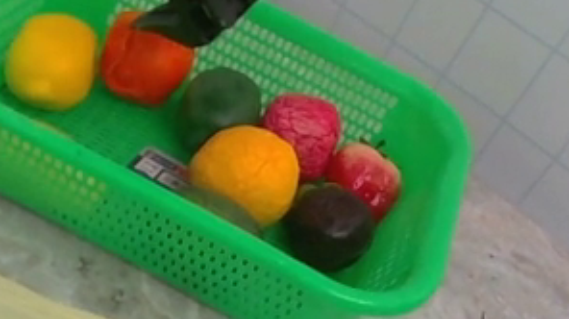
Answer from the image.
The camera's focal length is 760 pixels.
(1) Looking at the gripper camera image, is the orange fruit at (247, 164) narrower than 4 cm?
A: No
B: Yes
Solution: A
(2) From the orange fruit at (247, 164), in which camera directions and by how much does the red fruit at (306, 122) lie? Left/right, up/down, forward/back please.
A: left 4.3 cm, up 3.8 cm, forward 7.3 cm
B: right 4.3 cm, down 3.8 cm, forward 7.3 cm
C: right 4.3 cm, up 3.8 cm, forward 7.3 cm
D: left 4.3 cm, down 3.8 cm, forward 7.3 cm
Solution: C
